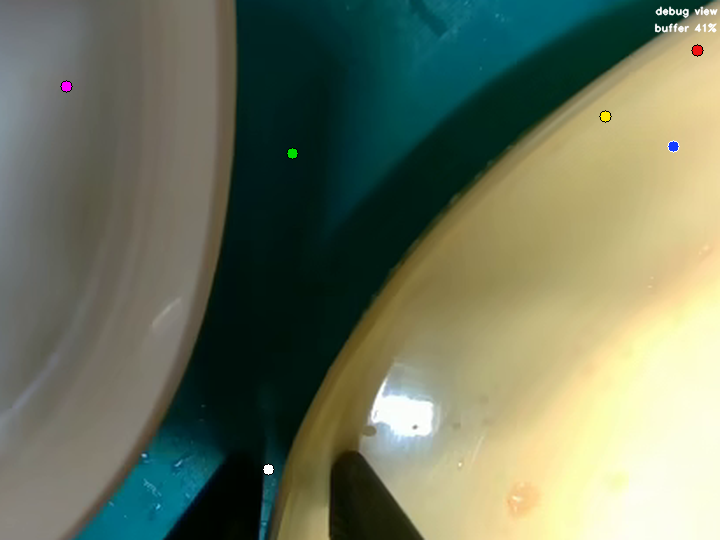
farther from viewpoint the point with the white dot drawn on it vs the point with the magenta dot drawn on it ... the point with the white dot drawn on it
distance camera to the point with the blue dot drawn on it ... 3.5 in
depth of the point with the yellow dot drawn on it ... 3.4 in
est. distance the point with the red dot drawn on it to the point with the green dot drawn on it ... 2.3 in
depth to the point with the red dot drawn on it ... 3.3 in
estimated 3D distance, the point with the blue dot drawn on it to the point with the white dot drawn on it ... 3.2 in
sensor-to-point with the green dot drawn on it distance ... 3.0 in
